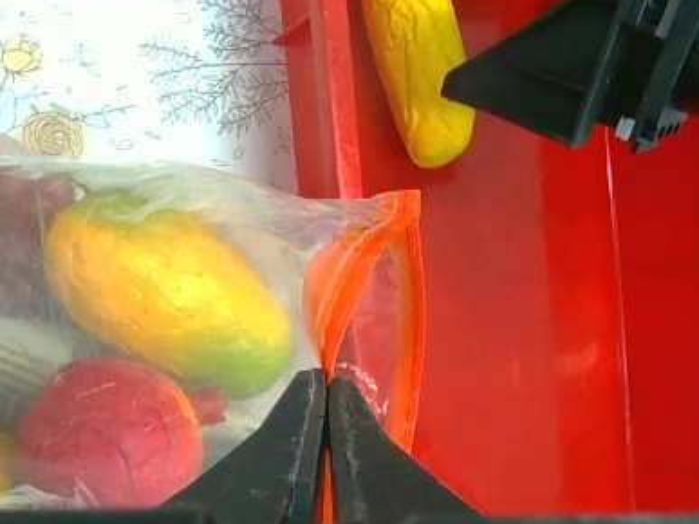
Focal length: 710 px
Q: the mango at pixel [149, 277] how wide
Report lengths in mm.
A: 56 millimeters.
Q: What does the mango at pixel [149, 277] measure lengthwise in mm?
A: 103 millimeters.
